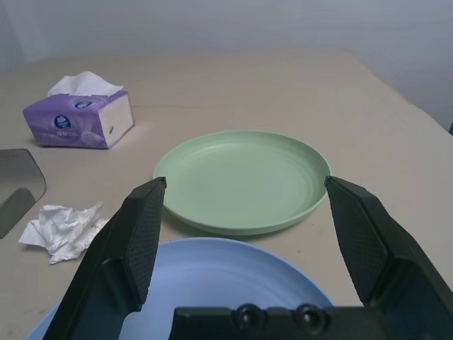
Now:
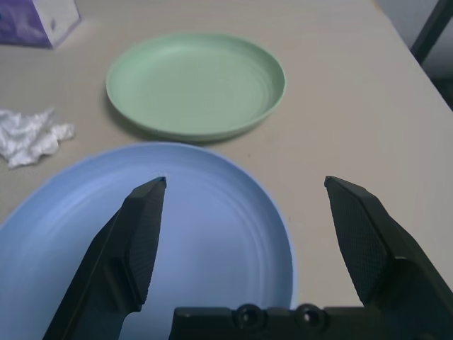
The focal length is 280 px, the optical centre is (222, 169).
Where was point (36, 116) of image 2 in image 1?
[85, 210]
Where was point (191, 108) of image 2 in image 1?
[233, 202]
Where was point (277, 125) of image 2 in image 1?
[324, 219]
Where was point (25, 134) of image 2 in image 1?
[72, 229]
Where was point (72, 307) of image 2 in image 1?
on the gripper
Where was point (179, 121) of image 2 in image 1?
[221, 215]
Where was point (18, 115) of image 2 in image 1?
[70, 210]
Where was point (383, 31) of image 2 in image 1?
[420, 123]
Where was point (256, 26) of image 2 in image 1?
[292, 124]
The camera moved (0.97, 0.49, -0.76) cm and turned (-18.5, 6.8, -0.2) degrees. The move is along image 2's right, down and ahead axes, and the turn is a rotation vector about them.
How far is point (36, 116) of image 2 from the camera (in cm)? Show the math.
Same point in image 1: (85, 210)
Lens distortion: small
With the camera's turn undone = (85, 210) rotated by (18.5, -6.8, 0.2) degrees = (40, 118)
Disparity in x = 40 − 36 = 4 px, too small to triangulate
Depth ≈ 28.9 cm
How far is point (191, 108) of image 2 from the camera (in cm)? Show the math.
Same point in image 1: (233, 202)
Lens distortion: small
With the camera's turn undone = (233, 202) rotated by (18.5, -6.8, 0.2) degrees = (199, 110)
Disparity in x = 199 − 191 = 8 px, too small to triangulate
Depth ≈ 29.9 cm
